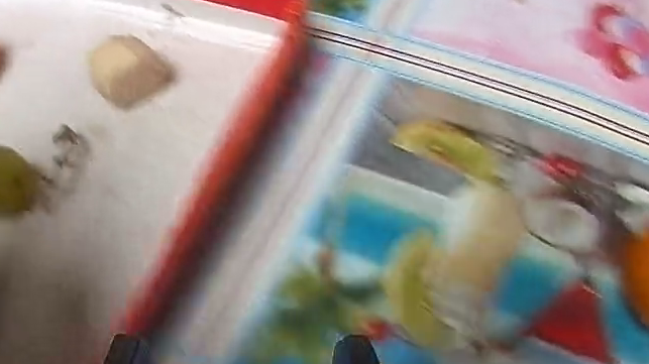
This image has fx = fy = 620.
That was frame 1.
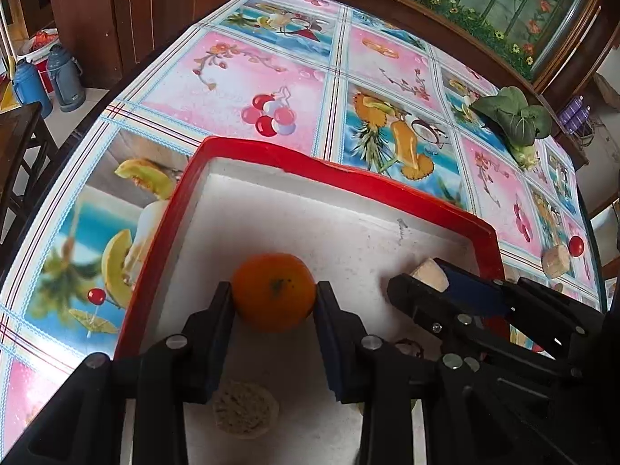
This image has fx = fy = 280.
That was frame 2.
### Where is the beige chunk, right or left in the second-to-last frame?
left

